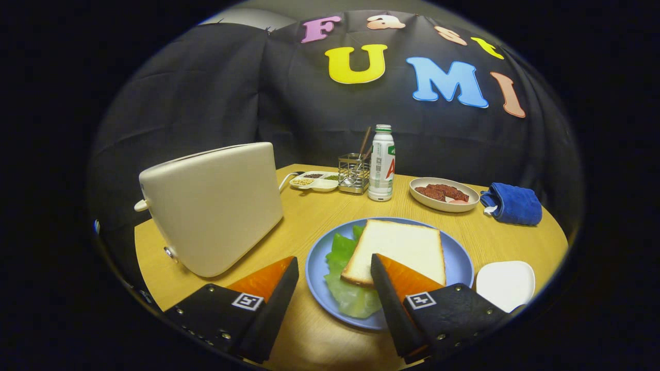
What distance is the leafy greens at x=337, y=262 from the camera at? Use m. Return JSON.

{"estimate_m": 0.174}

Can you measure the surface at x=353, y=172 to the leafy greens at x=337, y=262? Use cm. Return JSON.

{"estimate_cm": 31.0}

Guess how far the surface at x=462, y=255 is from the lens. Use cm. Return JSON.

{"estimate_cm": 14.9}

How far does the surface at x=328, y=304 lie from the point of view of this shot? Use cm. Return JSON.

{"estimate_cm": 12.5}

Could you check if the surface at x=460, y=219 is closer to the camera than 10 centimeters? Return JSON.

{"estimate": false}

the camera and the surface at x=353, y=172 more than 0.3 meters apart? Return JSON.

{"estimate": true}

